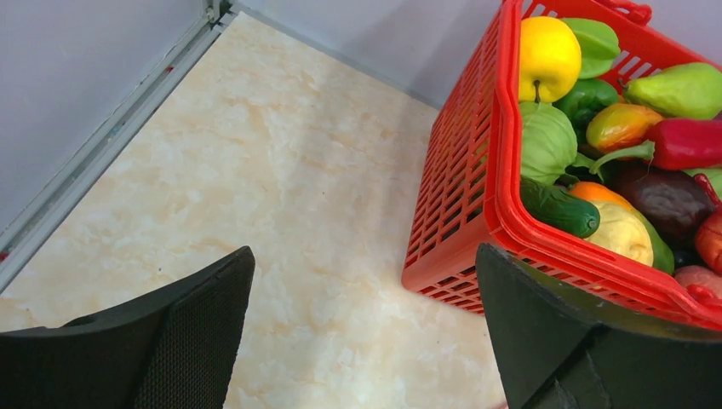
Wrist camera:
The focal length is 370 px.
Of the red basket near column 503, row 170 and the red chili near column 690, row 143, which sits deeper in the scene? Answer in JSON. -> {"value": "red chili"}
Which of the two, point column 444, row 112 or point column 252, row 316, is further from the camera? Answer in JSON. -> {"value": "point column 444, row 112"}
the depth at point column 412, row 241? Answer in centimetres. Answer in JSON. -> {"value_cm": 43}
Which is further into the scene, point column 340, row 133 or point column 518, row 198? Answer in JSON. -> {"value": "point column 340, row 133"}
What is the depth value of point column 169, row 170? Answer in centimetres. Answer in JSON. -> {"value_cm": 40}
How much distance lies between point column 169, row 170 and the red chili near column 690, row 143, point to point? Answer in centimetres. Answer in JSON. -> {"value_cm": 50}
How far from the camera would you say point column 182, row 61 is? Answer in centimetres. Answer in JSON. -> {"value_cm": 47}
